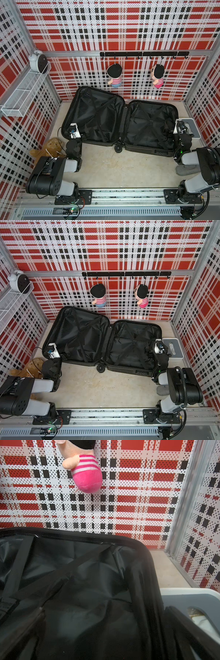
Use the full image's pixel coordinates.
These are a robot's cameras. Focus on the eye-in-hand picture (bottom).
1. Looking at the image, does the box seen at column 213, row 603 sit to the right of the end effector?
yes
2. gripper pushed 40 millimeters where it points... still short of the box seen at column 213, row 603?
yes
